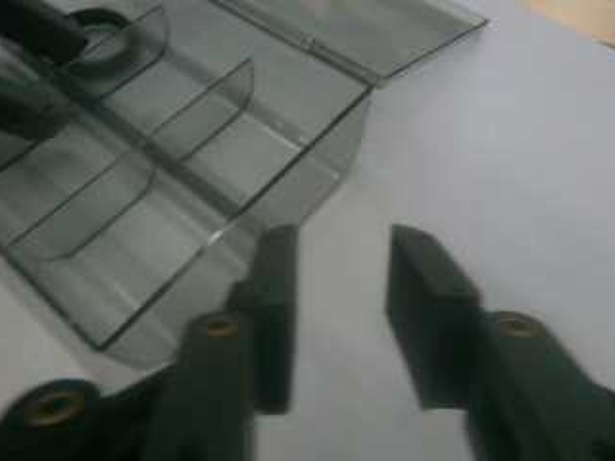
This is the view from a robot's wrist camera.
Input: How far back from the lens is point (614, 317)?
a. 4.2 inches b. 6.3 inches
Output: b
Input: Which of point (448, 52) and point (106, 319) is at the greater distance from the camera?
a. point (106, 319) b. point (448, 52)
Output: b
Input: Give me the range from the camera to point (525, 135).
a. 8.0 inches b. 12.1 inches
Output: a
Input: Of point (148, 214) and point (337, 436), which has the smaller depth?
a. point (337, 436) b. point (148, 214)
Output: a
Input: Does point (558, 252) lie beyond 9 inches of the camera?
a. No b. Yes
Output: a
